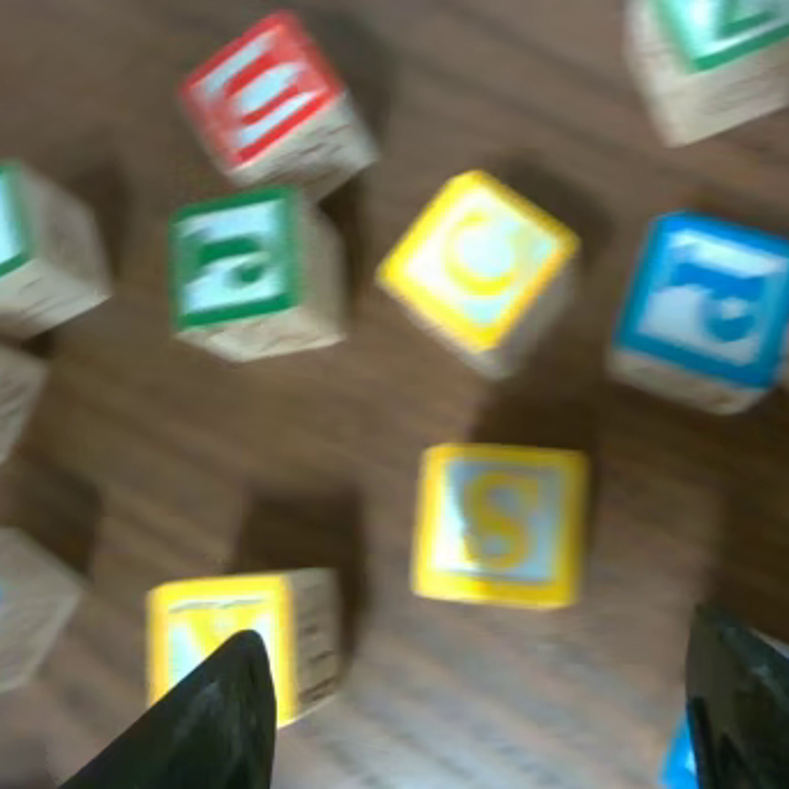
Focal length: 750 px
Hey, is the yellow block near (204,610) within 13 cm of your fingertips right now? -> yep
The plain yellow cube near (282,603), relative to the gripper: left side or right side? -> left
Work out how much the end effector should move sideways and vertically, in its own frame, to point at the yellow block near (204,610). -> left by 5.3 cm, down by 3.1 cm
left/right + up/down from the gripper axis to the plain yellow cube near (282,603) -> left by 3.6 cm, down by 2.8 cm
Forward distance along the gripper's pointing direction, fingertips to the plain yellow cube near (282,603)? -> 5.1 cm
